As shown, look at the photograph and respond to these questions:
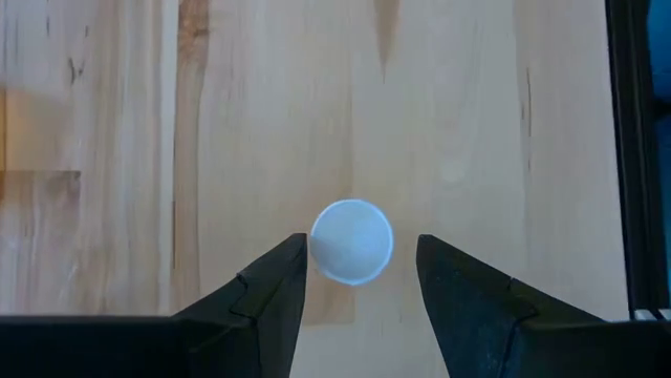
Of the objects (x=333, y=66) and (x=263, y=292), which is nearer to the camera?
(x=263, y=292)

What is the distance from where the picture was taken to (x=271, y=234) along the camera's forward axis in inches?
6.78

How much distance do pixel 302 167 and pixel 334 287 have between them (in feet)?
0.21

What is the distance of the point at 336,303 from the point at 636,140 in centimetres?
18.8

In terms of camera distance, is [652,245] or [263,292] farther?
[652,245]

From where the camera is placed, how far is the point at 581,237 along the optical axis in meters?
0.18

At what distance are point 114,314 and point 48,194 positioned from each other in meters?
0.07

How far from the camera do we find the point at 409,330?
0.567 ft

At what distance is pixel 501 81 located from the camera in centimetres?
18.5

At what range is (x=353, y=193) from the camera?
0.578ft

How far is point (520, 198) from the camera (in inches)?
7.14

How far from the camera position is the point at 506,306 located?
0.205 feet

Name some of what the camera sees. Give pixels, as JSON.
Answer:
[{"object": "white bottle cap", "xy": [351, 242]}]

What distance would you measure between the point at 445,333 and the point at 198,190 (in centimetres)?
13.5

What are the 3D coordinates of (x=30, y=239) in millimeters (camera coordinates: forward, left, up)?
(165, 151, -24)

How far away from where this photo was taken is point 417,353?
6.78 inches

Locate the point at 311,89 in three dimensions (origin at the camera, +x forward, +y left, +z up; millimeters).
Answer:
(179, 14, 54)
